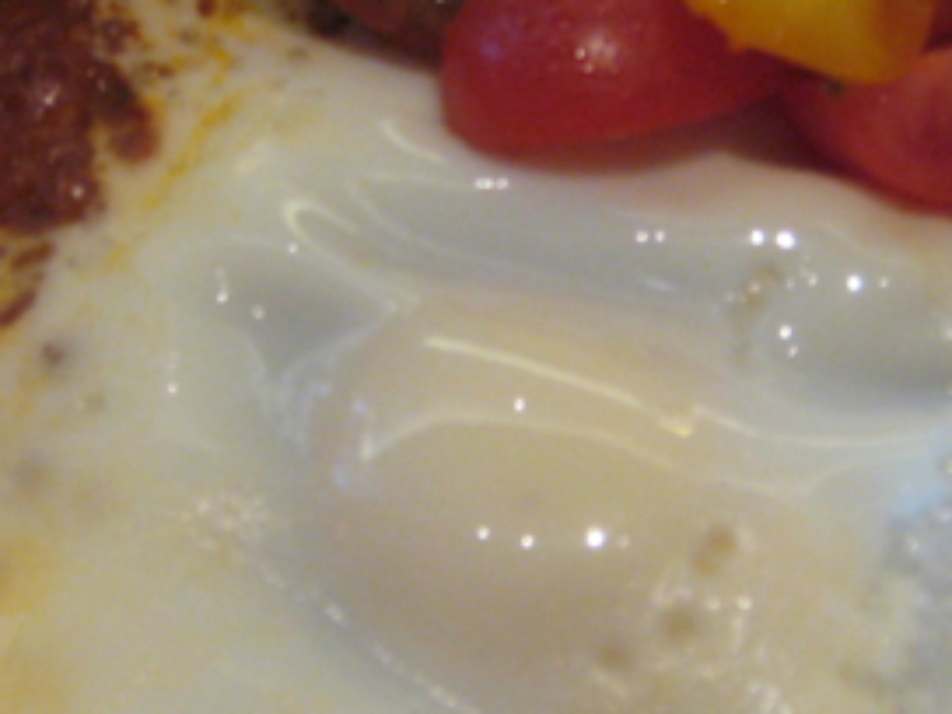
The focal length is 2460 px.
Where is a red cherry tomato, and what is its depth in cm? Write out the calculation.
Location: (589, 54)
Opposite edges: (439, 54), (782, 64)
Size in the image = √((782 - 439)² + (64 - 54)²) = 343 px
Actual size ≈ 2.4 cm
Distance from the camera = focal length × actual size / size in the image = 2460 × 2.4 / 343 = 17.2 cm
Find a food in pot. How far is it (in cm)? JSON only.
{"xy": [341, 327], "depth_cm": 17.0}
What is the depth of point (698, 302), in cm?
17.1
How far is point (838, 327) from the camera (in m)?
0.169
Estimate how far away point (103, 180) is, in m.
0.175
